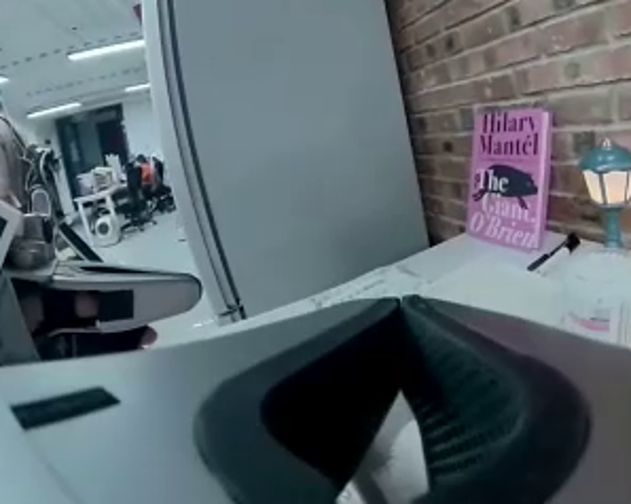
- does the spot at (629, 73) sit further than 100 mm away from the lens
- Yes
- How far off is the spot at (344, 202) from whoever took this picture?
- 723 mm
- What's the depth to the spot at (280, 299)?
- 753 mm
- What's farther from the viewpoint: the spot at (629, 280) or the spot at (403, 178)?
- The spot at (403, 178)
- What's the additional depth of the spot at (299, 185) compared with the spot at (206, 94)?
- 107 mm
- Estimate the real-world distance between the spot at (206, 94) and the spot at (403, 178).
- 482 mm
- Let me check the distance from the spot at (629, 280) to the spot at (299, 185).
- 609 mm
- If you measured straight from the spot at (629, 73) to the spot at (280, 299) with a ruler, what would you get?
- 767 mm
